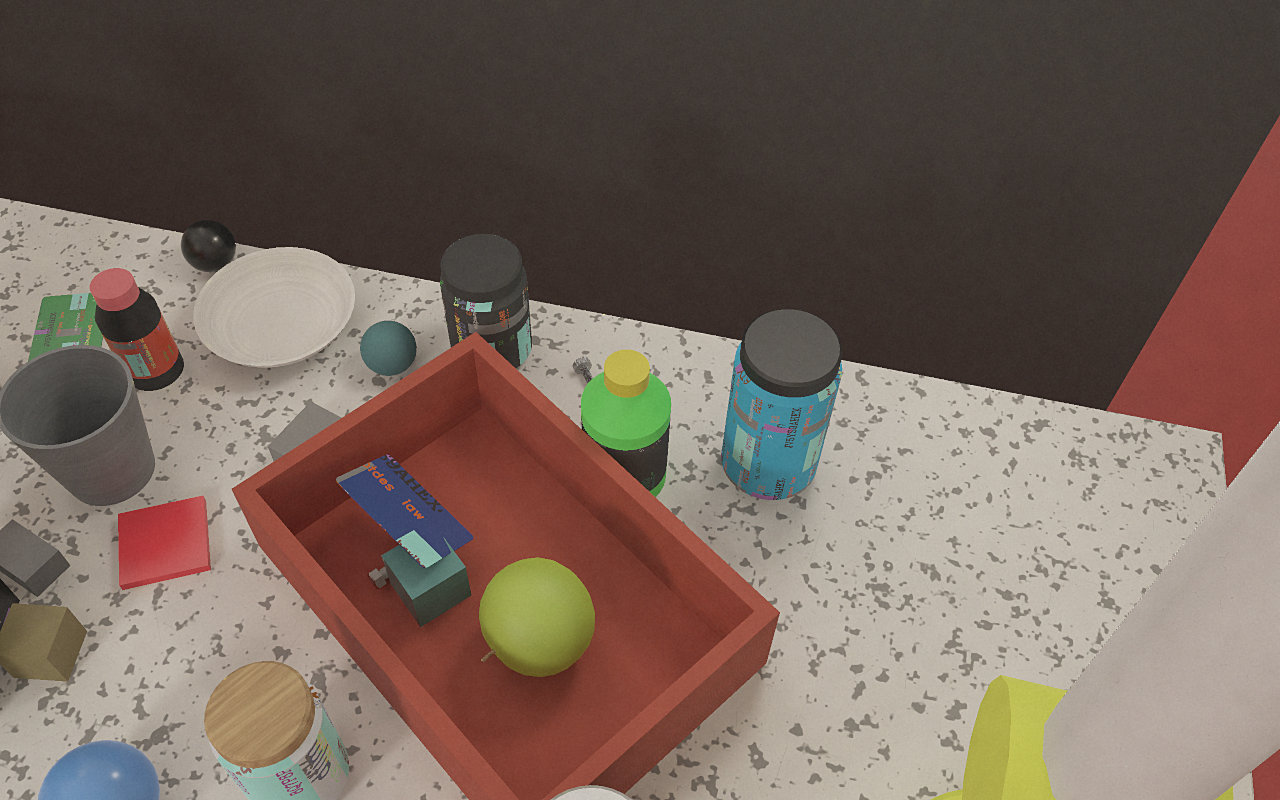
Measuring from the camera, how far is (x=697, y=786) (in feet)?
2.32

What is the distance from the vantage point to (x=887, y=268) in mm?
1151

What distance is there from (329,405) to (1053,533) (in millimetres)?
546

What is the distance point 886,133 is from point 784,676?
0.52m

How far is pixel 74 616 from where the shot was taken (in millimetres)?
742

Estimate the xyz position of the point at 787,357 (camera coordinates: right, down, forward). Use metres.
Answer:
(0.095, -0.027, 0.736)

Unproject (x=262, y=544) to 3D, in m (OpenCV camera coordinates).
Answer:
(-0.258, 0.099, 0.781)

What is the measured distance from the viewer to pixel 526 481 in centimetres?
83.6

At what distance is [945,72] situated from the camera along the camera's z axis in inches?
37.80

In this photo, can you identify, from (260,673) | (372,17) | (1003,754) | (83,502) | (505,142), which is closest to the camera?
(1003,754)

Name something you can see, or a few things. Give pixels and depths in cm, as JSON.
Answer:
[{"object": "bottle", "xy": [135, 329], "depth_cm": 82.8}, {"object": "cube", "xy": [427, 583], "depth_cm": 74.0}]

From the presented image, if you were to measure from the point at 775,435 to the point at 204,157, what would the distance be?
80.7cm

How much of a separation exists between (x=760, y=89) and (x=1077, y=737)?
27.64 inches

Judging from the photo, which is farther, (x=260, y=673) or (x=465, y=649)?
(x=465, y=649)

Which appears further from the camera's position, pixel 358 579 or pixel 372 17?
pixel 372 17

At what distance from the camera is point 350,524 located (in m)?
0.81

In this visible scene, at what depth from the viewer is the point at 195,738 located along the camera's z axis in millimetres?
719

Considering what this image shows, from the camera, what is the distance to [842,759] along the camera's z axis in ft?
2.36
